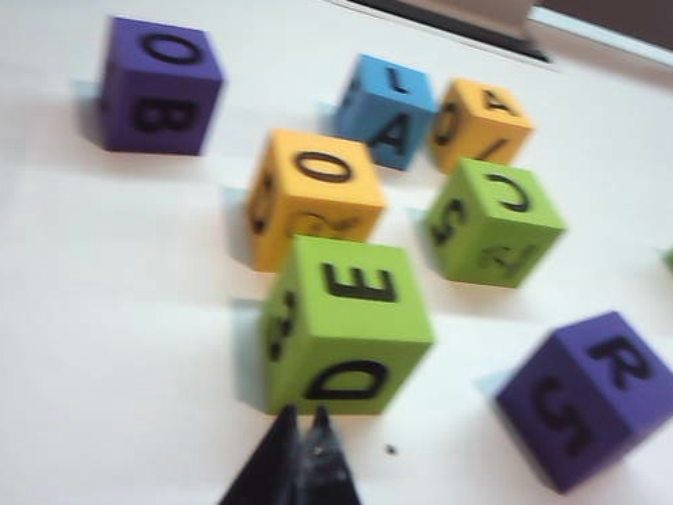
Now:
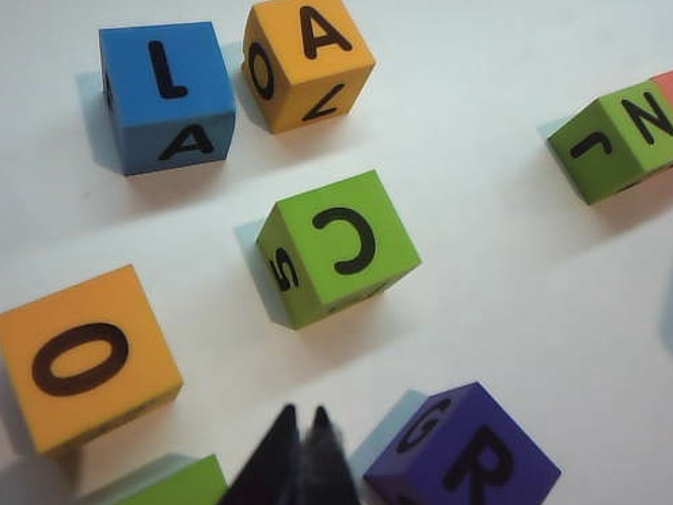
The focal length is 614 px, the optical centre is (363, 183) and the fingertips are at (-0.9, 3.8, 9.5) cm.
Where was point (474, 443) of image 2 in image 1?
[614, 343]
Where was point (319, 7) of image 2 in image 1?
[495, 93]
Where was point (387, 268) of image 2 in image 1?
[539, 218]
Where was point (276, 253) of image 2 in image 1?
[443, 211]
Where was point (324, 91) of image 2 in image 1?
[492, 140]
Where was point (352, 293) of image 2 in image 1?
[513, 223]
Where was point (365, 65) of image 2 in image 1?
[526, 127]
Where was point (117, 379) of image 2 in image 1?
[344, 186]
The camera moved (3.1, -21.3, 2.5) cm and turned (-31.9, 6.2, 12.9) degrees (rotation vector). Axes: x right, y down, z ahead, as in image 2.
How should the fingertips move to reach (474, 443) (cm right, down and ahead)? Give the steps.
Match in image 1: (614, 343)
Lens distortion: small
With the camera's turn undone = (614, 343) rotated by (31.9, -6.2, -12.9) degrees = (536, -59)
Parallax in y = -59 − 443 = -502 px
Pixels from centre = -59 − 183 = -242 px
Depth = (focal length × move down − pixels from centre × move ahead) ÷ parallax = (614 × (-21.3) − (-242) × 2.5) ÷ (-502) = (-13078.2 − (-605)) ÷ (-502) = -12473.2 ÷ (-502) = 24.8 cm
Right of the camera = (x − centre x) × depth ÷ focal length = (474 − 363) × 24.8 ÷ 614 = 4.5 cm
Down from the camera = (y − centre y) × depth ÷ focal length = (443 − 183) × 24.8 ÷ 614 = 10.5 cm
From the fingertips = (right, down, depth) − fingertips = (4.5, 10.5, 24.8) − (-0.9, 3.8, 9.5) = (5.4, 6.7, 15.3) cm
Between the fingers? no
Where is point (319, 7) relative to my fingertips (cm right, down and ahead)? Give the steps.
Match in image 1: (495, 93)
Lens distortion: small
With the camera's turn undone = (495, 93) rotated by (31.9, -6.2, -12.9) degrees = (378, -359)
Parallax in y = -359 − 7 = -366 px
Pixels from centre = -359 − 183 = -542 px
Depth = (focal length × move down − pixels from centre × move ahead) ÷ parallax = (614 × (-21.3) − (-542) × 2.5) ÷ (-366) = (-13078.2 − (-1355)) ÷ (-366) = -11723.2 ÷ (-366) = 32.0 cm
Right of the camera = (x − centre x) × depth ÷ focal length = (319 − 363) × 32.0 ÷ 614 = -2.3 cm
Down from the camera = (y − centre y) × depth ÷ focal length = (7 − 183) × 32.0 ÷ 614 = -9.2 cm
From the fingertips = (right, down, depth) − fingertips = (-2.3, -9.2, 32.0) − (-0.9, 3.8, 9.5) = (-1.4, -13.0, 22.5) cm
Between the fingers? no
